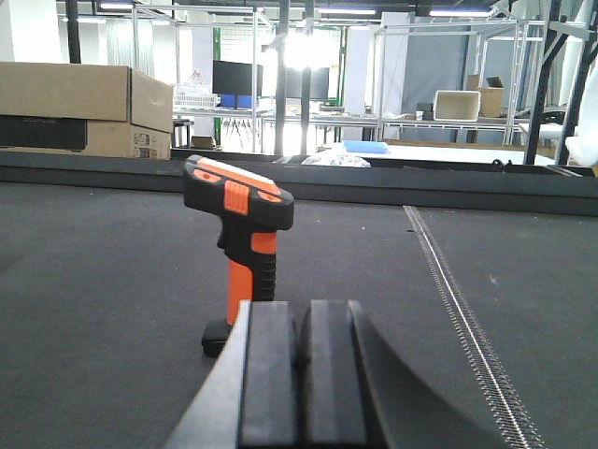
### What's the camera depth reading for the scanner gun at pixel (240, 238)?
Its depth is about 410 millimetres.

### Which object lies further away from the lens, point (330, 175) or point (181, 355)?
point (330, 175)

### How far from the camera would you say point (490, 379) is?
I'd say 418 millimetres.

